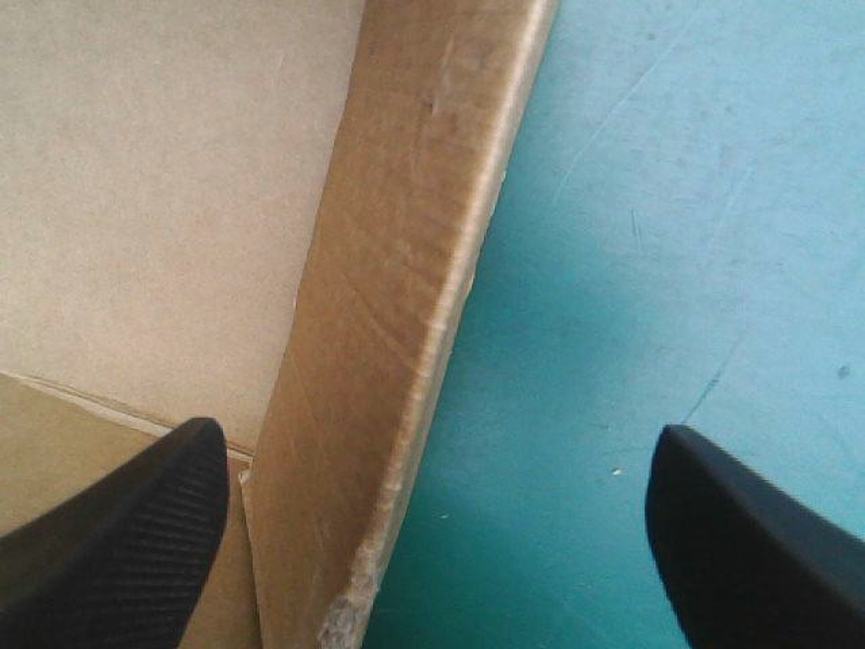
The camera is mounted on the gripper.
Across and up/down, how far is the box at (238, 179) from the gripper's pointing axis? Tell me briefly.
Move 6.5 centimetres left and 3.1 centimetres up.

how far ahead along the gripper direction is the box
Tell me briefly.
Roughly 11.6 centimetres ahead of the tips.

